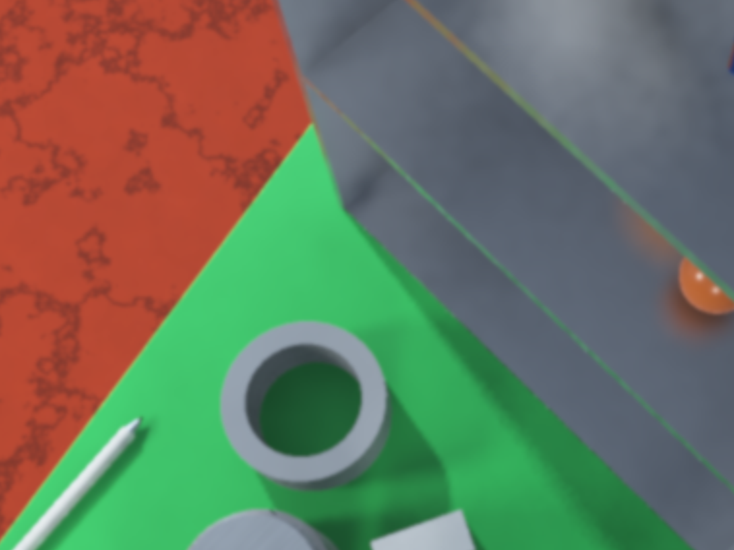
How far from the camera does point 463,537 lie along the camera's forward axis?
0.659 metres

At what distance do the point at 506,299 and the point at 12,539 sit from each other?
0.369 m

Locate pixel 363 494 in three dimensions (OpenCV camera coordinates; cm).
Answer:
(-0.2, 15.0, 71.4)

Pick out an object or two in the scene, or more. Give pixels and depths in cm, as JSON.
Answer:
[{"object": "block", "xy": [423, 549], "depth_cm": 65.9}]

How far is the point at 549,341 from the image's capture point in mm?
729

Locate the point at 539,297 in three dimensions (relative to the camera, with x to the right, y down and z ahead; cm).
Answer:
(9.1, 1.2, 54.6)

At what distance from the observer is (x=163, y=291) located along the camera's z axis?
1.793 metres

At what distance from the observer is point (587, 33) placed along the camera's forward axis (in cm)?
38.3

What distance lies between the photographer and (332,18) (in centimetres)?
58.2

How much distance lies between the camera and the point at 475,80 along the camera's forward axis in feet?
1.943

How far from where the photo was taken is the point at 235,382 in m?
0.700

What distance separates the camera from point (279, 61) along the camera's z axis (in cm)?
191.8
